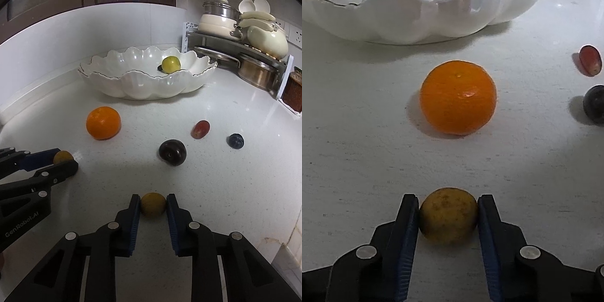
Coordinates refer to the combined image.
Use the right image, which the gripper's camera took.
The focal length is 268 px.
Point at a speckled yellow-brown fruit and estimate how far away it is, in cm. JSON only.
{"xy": [448, 222], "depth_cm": 10.4}
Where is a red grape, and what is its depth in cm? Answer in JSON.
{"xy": [588, 59], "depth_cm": 19.3}
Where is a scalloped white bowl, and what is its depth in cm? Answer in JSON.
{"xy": [407, 22], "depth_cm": 16.7}
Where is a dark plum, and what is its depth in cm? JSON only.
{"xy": [603, 104], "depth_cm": 15.0}
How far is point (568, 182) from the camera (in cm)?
13.8
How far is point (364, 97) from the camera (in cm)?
18.5
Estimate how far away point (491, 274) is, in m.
0.076
